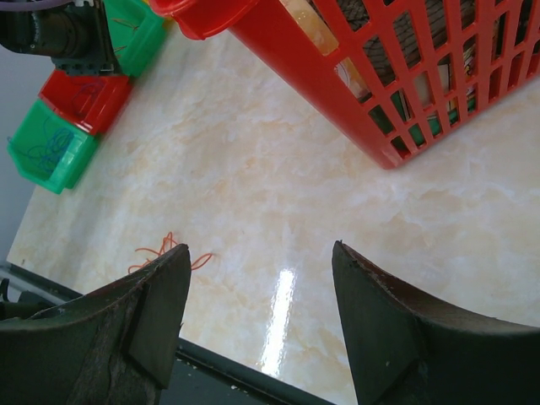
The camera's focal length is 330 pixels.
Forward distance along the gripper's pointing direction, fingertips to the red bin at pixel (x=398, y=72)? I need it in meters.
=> 0.086m
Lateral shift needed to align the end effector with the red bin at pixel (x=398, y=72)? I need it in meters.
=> 0.072m right
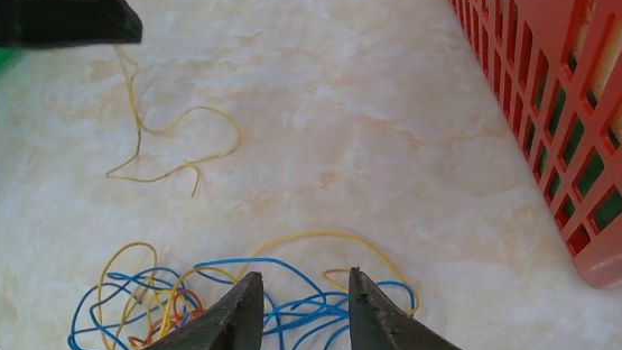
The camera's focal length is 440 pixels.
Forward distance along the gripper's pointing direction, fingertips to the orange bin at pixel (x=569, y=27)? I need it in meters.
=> 0.051m
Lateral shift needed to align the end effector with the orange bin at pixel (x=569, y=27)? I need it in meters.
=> 0.082m right
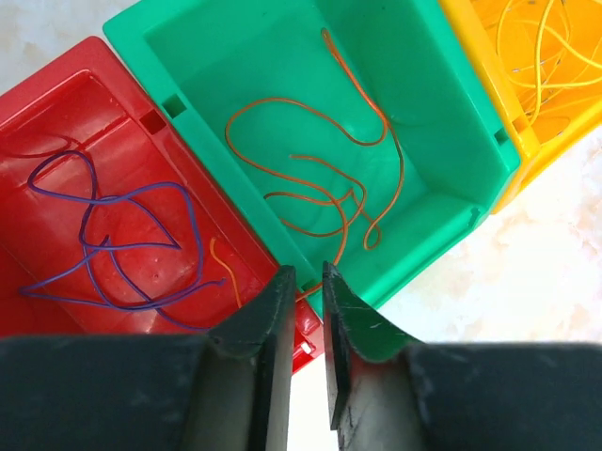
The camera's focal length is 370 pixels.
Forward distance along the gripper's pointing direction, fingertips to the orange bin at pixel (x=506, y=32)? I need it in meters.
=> 0.175m
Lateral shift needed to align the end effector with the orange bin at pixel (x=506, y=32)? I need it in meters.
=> 0.131m right
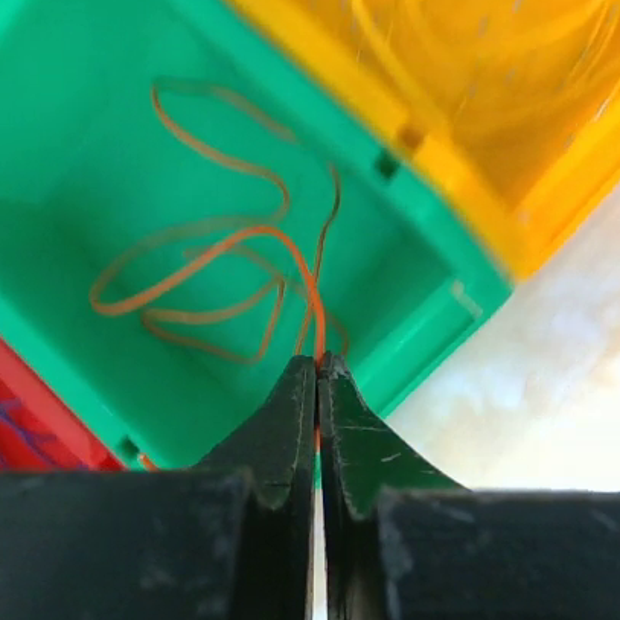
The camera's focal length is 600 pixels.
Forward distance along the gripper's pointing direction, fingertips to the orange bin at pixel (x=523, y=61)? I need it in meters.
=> 0.122m
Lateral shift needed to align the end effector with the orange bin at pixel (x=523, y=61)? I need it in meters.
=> 0.073m right
